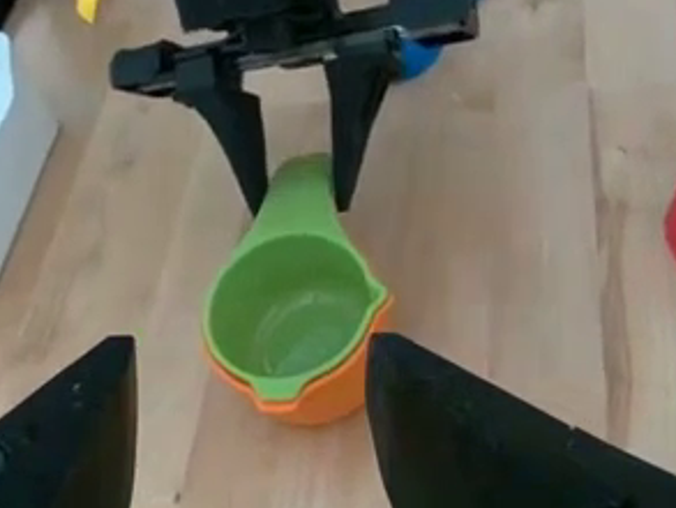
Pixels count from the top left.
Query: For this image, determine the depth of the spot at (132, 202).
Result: 48 cm.
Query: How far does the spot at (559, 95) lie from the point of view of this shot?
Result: 44 cm.
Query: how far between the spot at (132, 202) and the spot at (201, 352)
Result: 13 cm.
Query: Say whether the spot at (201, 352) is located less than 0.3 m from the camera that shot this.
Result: No.
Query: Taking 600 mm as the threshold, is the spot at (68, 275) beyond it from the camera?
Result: No.
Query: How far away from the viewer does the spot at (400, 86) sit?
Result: 47 cm.
